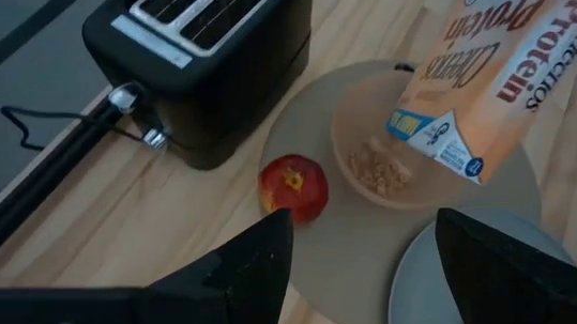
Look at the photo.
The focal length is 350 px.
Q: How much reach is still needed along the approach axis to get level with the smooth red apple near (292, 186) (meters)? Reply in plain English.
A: The forward offset of the smooth red apple near (292, 186) from the gripper's fingertips along the gripper's axis is 0.218 m.
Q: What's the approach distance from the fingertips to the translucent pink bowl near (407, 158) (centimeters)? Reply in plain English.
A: The along-axis distance from the fingertips to the translucent pink bowl near (407, 158) works out to 31.1 cm.
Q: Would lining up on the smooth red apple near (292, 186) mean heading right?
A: no
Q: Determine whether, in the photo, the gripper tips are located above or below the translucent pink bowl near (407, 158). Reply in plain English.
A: The gripper tips appear below the translucent pink bowl near (407, 158) in the photo.
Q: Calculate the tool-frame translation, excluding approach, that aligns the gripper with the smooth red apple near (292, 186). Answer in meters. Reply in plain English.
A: Aligning the claw with the smooth red apple near (292, 186) in gripper coordinates takes 0.057 m left and 0.079 m down.
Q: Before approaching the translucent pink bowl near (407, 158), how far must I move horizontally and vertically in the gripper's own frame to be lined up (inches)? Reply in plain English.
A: The sideways and vertical offset from the gripper's axis to the translucent pink bowl near (407, 158) is 2.9 in right and 3.2 in down.
